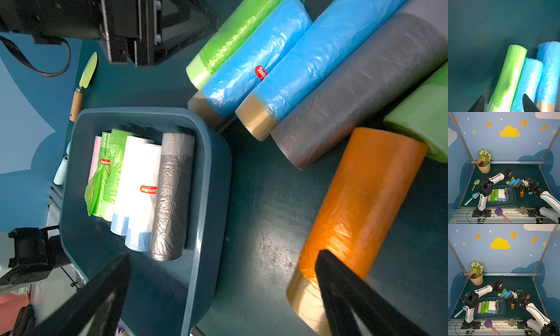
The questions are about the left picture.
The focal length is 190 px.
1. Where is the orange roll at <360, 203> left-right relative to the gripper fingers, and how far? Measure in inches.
right: 3.9in
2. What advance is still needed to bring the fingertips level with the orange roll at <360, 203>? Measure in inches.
~1.8in
